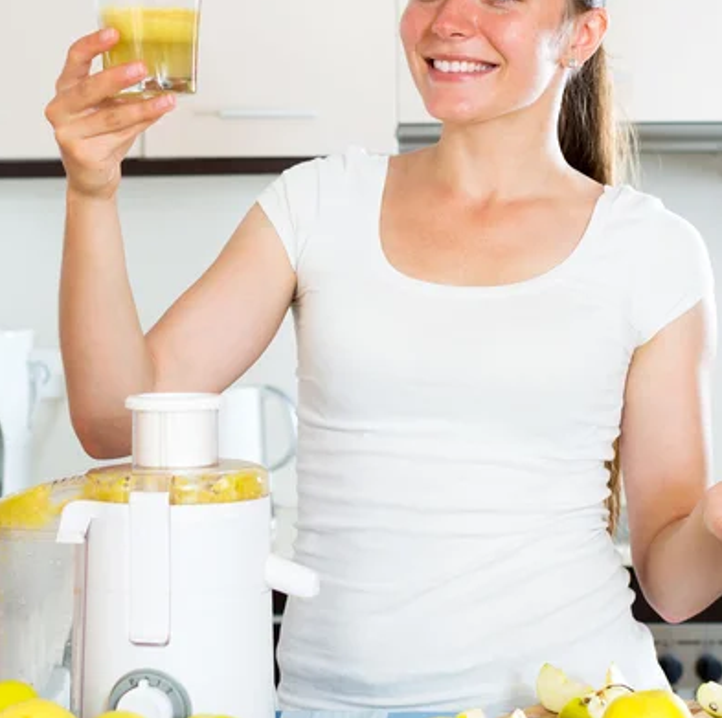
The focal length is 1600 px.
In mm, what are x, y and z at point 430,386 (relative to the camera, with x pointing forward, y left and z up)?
(1434, -62, -25)

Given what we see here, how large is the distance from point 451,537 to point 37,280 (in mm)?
1666

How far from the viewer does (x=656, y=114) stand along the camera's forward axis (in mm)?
2570

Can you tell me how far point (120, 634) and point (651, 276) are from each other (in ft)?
2.21

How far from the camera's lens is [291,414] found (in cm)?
281

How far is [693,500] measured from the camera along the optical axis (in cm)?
148

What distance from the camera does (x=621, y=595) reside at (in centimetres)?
147

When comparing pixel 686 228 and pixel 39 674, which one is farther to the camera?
pixel 686 228

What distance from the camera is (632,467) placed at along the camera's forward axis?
1511 mm

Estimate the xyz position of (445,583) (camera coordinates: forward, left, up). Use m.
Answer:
(1.40, -0.07, -0.20)

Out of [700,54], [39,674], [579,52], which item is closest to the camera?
[39,674]

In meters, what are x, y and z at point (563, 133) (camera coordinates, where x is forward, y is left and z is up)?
(1.71, -0.22, 0.24)

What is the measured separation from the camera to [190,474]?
1.00 metres

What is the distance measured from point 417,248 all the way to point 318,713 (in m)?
0.49

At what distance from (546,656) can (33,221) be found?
1.76 metres

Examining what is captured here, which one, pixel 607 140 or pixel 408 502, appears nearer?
pixel 408 502

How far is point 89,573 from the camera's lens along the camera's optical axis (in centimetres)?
102

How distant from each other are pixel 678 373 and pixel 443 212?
270 mm

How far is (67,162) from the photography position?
4.26 feet

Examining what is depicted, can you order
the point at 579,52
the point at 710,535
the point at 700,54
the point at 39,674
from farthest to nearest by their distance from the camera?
the point at 700,54, the point at 579,52, the point at 710,535, the point at 39,674

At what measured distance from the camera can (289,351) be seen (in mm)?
2900

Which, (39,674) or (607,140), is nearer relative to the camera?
(39,674)

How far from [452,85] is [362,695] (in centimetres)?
55
